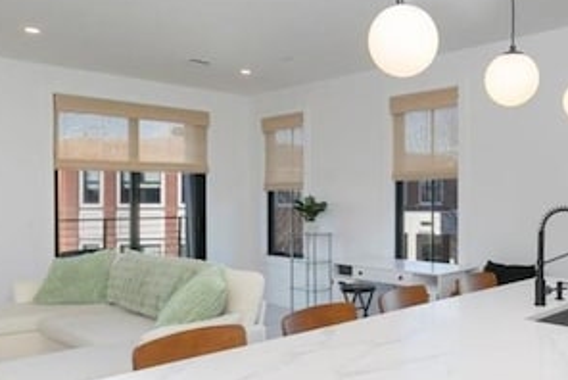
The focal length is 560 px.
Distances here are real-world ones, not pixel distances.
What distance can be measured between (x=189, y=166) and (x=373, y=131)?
2453mm

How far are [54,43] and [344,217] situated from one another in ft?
10.5

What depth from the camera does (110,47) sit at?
534 cm

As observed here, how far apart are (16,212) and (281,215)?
9.43 feet

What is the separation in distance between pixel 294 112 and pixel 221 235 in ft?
6.02

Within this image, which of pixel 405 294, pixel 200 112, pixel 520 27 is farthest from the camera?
pixel 200 112

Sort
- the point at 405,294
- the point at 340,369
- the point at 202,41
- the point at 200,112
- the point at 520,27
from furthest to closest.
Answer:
the point at 200,112 → the point at 202,41 → the point at 520,27 → the point at 405,294 → the point at 340,369

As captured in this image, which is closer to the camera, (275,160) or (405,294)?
(405,294)

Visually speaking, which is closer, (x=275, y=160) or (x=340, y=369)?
(x=340, y=369)

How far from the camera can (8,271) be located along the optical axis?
19.6ft

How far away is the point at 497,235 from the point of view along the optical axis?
15.0 ft

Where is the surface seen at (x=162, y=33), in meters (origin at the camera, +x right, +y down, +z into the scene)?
(-0.95, -1.28, 4.85)

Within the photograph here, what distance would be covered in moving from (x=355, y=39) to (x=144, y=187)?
11.0ft

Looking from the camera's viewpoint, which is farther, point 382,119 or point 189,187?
point 189,187

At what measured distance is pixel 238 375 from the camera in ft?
5.17

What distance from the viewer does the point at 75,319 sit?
4.57 m

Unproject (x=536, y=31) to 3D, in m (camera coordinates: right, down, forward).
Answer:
(2.07, -1.30, 4.28)

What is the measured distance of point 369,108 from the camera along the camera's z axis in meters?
5.88

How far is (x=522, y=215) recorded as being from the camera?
437cm

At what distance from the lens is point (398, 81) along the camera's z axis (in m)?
5.56

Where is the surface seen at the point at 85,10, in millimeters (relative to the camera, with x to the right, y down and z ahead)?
(-1380, -1292, 4357)

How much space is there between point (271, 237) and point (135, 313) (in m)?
2.96

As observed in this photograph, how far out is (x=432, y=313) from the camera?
2.26m
